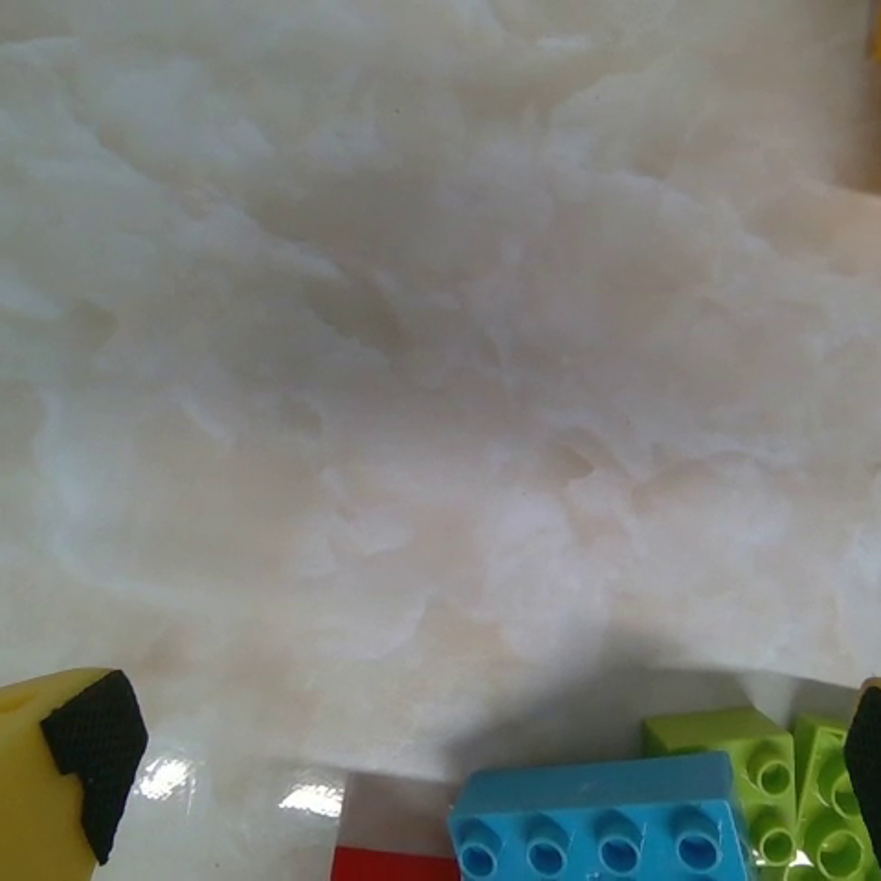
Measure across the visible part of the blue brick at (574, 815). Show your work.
Real span ≈ 6.3 cm
Opposite edges: (450, 815), (738, 815)
Apparent span = 738 - 450 = 288 px
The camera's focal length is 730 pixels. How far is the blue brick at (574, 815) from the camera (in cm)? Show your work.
Depth = focal length · real span / apparent span = 730 · 6.3 / 288 = 16.0 cm
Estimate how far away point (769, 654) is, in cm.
19.2
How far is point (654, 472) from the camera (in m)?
0.188
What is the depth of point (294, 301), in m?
0.177
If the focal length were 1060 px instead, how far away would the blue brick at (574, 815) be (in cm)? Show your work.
Depth = focal length · real span / apparent span = 1060 · 6.3 / 288 = 23.2 cm
